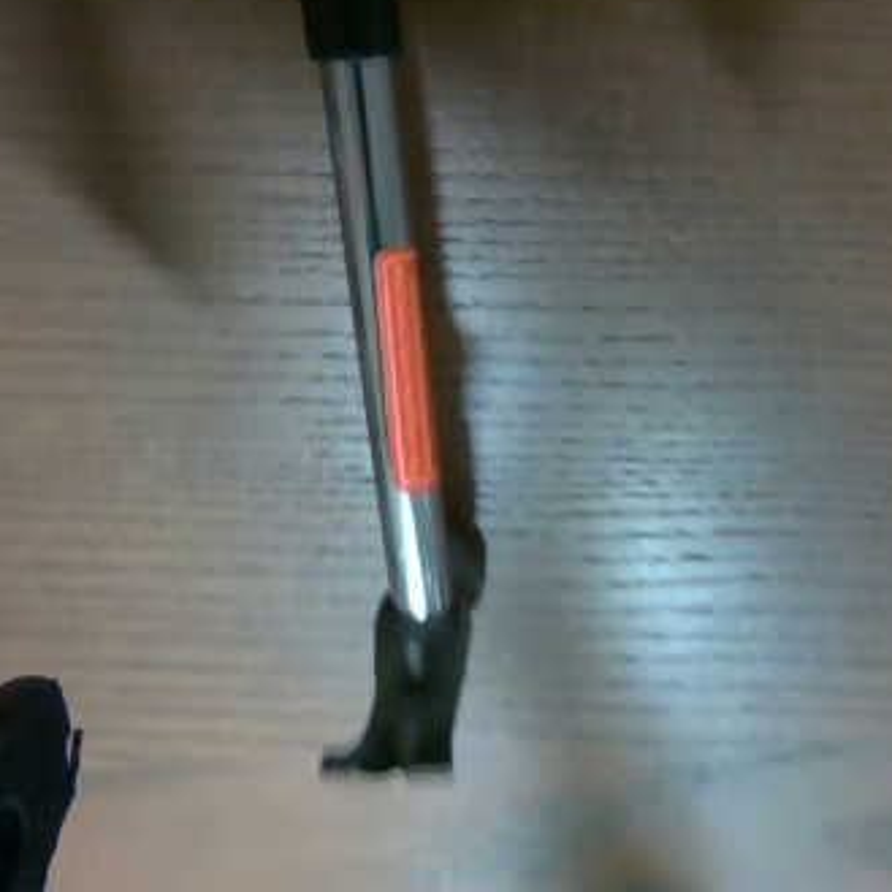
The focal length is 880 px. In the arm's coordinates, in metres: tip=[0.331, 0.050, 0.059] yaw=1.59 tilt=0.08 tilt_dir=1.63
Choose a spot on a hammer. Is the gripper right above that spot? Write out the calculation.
Hammer: at (397, 432)
Spot straight below the gripper: (511, 423)
Offset right in the picture ~ -0.018 m
Offset up in the picture ~ 0.015 m
Picture right, in the arm's axes = (cos(yaw), sin(yaw)) = (cos(1.59), sin(1.59)) = (-0.019, 1.000)
Picture up, in the arm's axes = (-sin(yaw), cos(yaw)) = (-1.000, -0.019)
Move = offset right * picture right + offset up * picture up = -0.018 * (-0.019, 1.000) + 0.015 * (-1.000, -0.019) = (-0.015, -0.018) m
Goal = tip + move = (0.331, 0.050) + (-0.015, -0.018) = (0.316, 0.032) m
Distance to move = sqrt((-0.015)**2 + (-0.018)**2) = 0.023 m
Lined up (within 0.02 m)? 0.023 >= 0.02, so no
